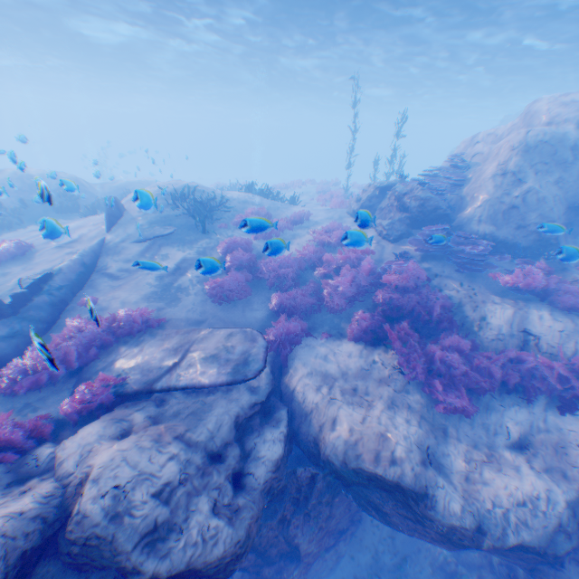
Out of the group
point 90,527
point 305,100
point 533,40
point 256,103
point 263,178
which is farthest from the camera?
point 263,178

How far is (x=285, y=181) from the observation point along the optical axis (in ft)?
176

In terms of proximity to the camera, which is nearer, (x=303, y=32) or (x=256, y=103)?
(x=303, y=32)

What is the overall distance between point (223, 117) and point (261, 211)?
7129 cm

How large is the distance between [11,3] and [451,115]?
56772mm

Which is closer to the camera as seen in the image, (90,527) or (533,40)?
(90,527)

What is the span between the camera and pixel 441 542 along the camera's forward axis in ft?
19.5

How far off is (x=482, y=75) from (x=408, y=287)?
30800 mm

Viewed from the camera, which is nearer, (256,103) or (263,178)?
(256,103)

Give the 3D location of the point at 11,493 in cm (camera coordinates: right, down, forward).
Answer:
(-409, 300, 425)

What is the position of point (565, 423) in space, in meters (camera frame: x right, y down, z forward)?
(6.41, 3.12, 6.72)

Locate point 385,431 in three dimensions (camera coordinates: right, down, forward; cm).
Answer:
(213, 313, 640)

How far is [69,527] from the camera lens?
4039 mm

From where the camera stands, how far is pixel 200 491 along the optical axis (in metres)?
4.93

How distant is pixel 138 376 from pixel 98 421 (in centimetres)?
110

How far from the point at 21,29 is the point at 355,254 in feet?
108

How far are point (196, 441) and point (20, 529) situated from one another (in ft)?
8.17

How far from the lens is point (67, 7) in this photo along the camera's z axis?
1877 centimetres

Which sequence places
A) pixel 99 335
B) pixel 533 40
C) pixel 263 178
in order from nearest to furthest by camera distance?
pixel 99 335, pixel 533 40, pixel 263 178

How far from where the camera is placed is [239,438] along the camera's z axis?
6.23m

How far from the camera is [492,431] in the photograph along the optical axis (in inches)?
272

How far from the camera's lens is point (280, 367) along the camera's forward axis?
8.49 meters

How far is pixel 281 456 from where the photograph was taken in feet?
20.5
